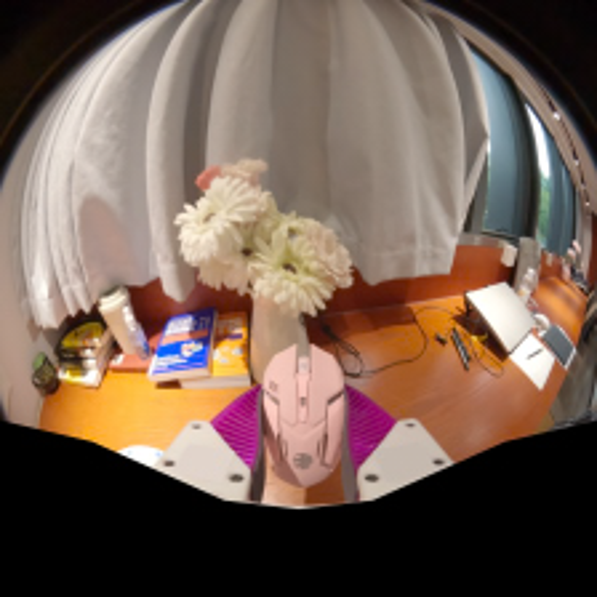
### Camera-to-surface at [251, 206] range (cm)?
About 24.7 centimeters

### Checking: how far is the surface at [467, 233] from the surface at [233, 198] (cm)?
About 75.1 centimeters

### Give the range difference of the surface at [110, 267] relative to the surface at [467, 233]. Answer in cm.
About -23.9 centimeters

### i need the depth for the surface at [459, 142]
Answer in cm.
About 34.5 centimeters

